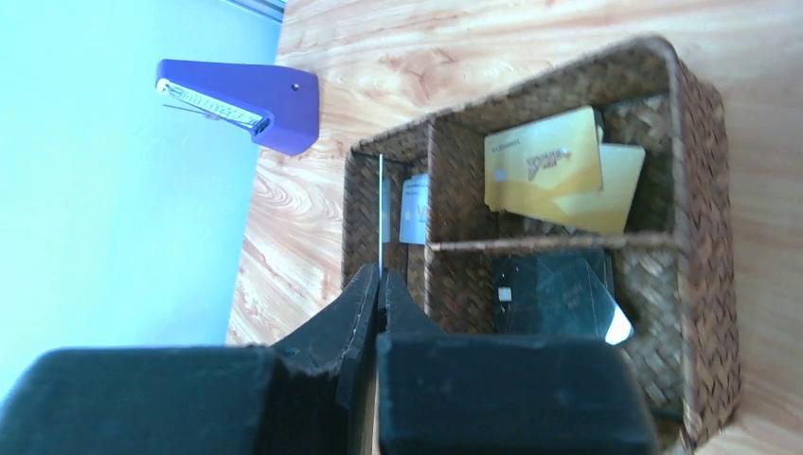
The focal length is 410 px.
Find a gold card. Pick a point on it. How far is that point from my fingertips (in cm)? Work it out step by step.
Where the fingertips would meet: pixel (381, 274), depth ≈ 14.9 cm
Gold card: pixel (542, 155), depth ≈ 28.2 cm
Forward = object depth - fingertip depth = 28.2 - 14.9 = 13.3 cm
Right of the fingertips ≈ 10.7 cm
Down from the fingertips ≈ -6.6 cm
Total distance = √(forward² + right² + down²) = √(13.3² + 10.7² + (-6.6)²) = 18.3 cm
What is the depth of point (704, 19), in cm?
23.4
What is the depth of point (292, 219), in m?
0.618
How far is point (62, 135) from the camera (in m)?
0.622
